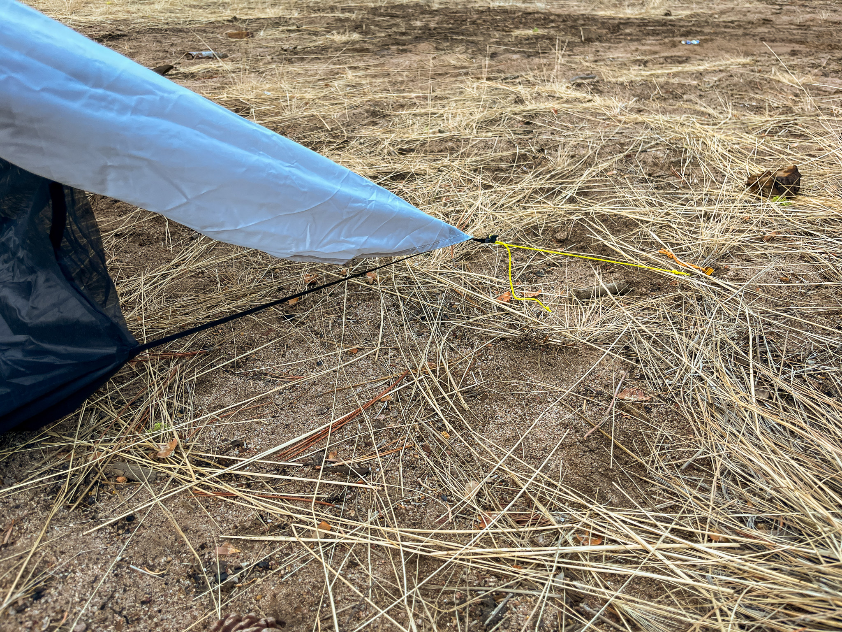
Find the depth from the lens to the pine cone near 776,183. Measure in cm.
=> ~101.5 centimeters
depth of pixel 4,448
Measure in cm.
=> ~61.9 centimeters
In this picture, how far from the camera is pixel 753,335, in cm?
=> ~75.8 centimeters
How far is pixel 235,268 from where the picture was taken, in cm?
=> ~87.9 centimeters
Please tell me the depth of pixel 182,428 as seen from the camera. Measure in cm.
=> ~65.3 centimeters
